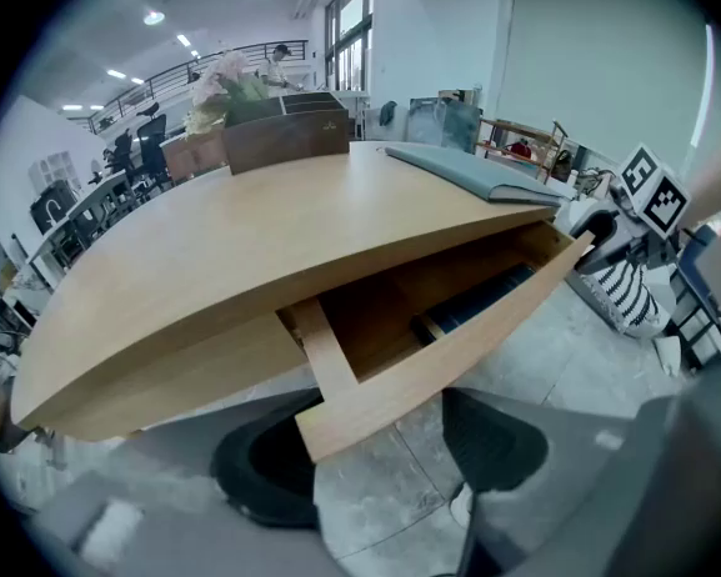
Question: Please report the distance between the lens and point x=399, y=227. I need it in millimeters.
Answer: 90

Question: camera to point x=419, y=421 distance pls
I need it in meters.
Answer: 0.37

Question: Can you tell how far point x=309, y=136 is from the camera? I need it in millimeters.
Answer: 243

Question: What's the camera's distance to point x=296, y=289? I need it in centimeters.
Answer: 7

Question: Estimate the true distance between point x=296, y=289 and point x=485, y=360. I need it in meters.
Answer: 0.58

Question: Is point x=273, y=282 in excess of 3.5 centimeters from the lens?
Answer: Yes

